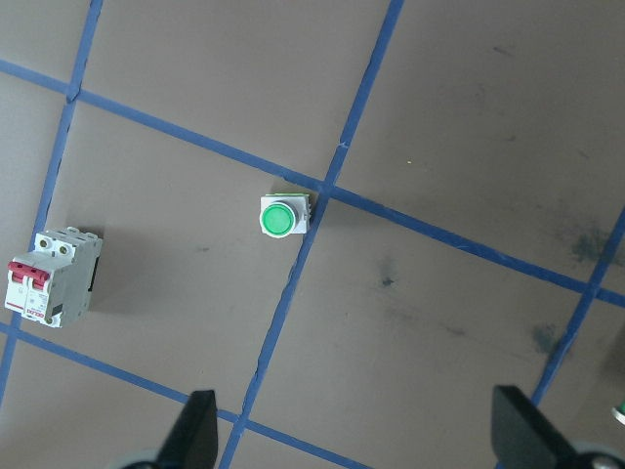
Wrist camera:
- Is the point at (453, 132) or is the point at (141, 382) the farther one from the camera?
- The point at (141, 382) is the farther one.
- Is the point at (248, 128) or is the button at (277, 217) the farther one from the camera?
- The point at (248, 128) is the farther one.
- Taking depth into account, what's the distance between the button at (277, 217) and the point at (248, 128)? Round it.
- Around 0.10 m.
- Less than 0.88 m from the camera: is that where the point at (570, 220) is?
- yes
- How distant is the point at (141, 382) from the point at (447, 319)? Round it.
- Around 0.30 m.
